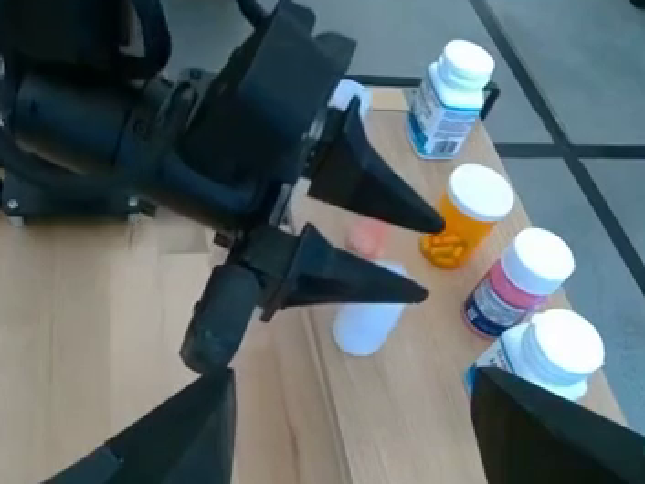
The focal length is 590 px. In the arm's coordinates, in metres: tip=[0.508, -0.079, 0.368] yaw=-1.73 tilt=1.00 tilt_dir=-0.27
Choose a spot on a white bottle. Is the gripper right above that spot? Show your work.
White bottle: pixel (452, 97)
Spot straight below the gripper: below the picture
Error right in the picture ≈ 0.128 m
Error up in the picture ≈ 0.330 m
Picture right, in the arm's axes = (cos(yaw), sin(yaw)) = (cos(-1.73), sin(-1.73)) = (-0.159, -0.987)
Picture up, in the arm's axes = (-sin(yaw), cos(yaw)) = (0.987, -0.159)
Move = error right × picture right + error up × picture up = 0.128 × (-0.159, -0.987) + 0.330 × (0.987, -0.159) = (0.305, -0.179) m
Goal = tip + move = (0.508, -0.079) + (0.305, -0.179) = (0.813, -0.258) m
Distance to move = √(0.305² + (-0.179)²) = 0.354 m
Lined up (within 0.02 m)? 0.354 ≥ 0.02, so no
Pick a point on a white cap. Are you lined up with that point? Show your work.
White cap: pixel (519, 284)
Spot straight below the gripper: below the picture
Error right in the picture ≈ 0.149 m
Error up in the picture ≈ 0.166 m
Picture right, in the arm's axes = (cos(yaw), sin(yaw)) = (cos(-1.73), sin(-1.73)) = (-0.159, -0.987)
Picture up, in the arm's axes = (-sin(yaw), cos(yaw)) = (0.987, -0.159)
Move = error right × picture right + error up × picture up = 0.149 × (-0.159, -0.987) + 0.166 × (0.987, -0.159) = (0.140, -0.173) m
Goal = tip + move = (0.508, -0.079) + (0.140, -0.173) = (0.648, -0.252) m
Distance to move = √(0.140² + (-0.173)²) = 0.223 m
Lined up (within 0.02 m)? 0.223 ≥ 0.02, so no
